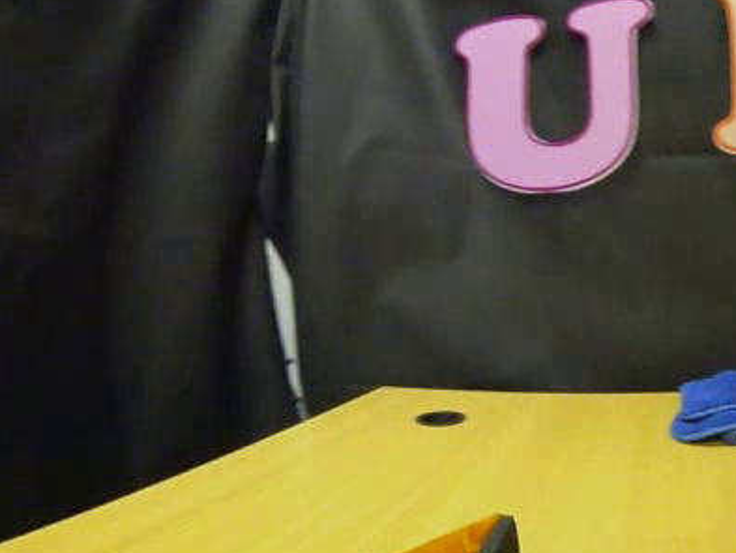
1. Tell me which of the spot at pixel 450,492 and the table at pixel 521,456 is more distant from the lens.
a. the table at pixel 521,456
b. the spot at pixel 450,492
a
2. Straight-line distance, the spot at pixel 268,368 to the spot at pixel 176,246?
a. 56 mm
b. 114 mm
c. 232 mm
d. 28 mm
c
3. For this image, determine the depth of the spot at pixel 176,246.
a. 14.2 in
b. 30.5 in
b
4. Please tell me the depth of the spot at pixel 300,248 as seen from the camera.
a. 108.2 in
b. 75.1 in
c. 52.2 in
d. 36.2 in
d
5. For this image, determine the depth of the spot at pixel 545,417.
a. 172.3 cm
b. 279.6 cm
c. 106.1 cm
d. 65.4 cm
d
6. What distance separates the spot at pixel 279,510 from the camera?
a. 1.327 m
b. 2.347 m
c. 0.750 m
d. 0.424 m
d
